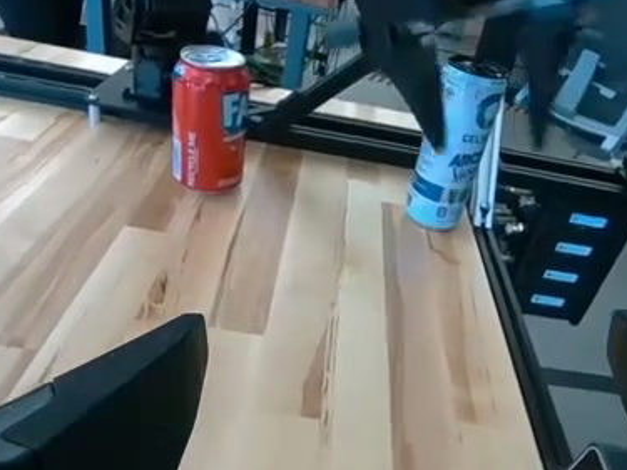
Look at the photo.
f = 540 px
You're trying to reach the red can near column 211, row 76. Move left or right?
My answer: left.
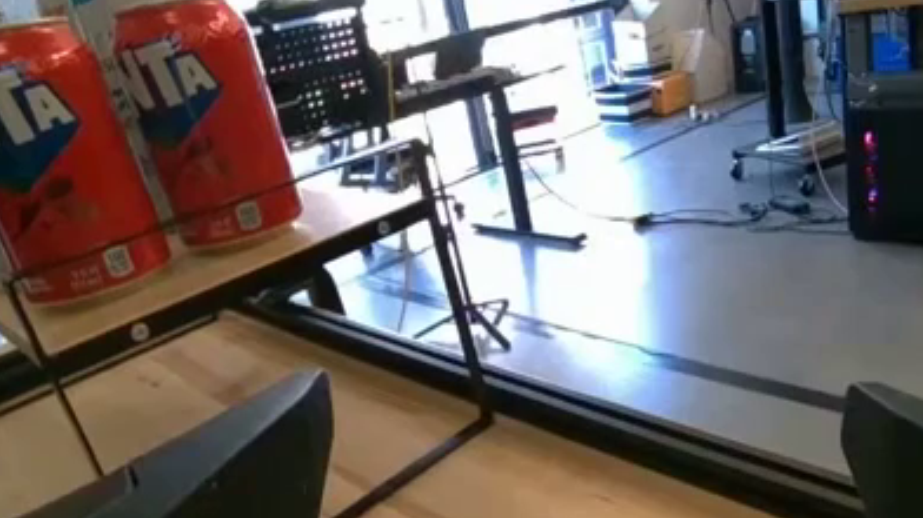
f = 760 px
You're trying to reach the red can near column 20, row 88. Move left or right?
My answer: left.
